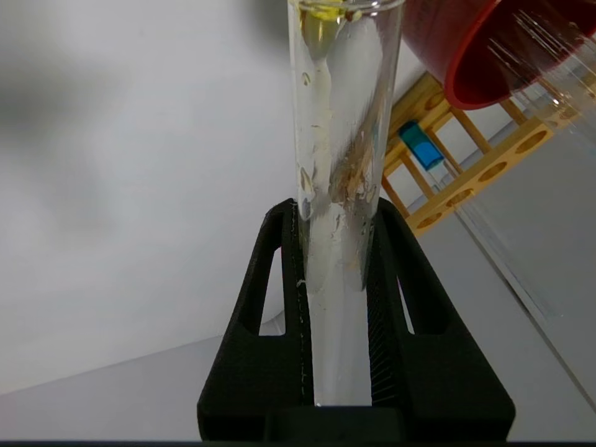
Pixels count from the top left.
Guess how far the point at <93, 312> is from the lens. In millimeters, please.
393mm.

Guess how far the point at <428, 76> is from the lens. In millimeters, please.
295mm.

Guess how far the point at <180, 345> is from the lens. In millimeters, please.
642mm.

Guess how far the point at <451, 226> is from the lens. In millimeters, please.
515mm.

Guess how far the point at <161, 180> is from the lens. In millimeters, please.
269mm.

Guess how far the point at <436, 343> is from the lens. In millimeters, please.
86mm.

Does the point at <438, 214> lie beyond 170mm of the camera?
Yes.

How far is it from the point at <451, 226> over to the point at <161, 180> in millimeters?
378mm.

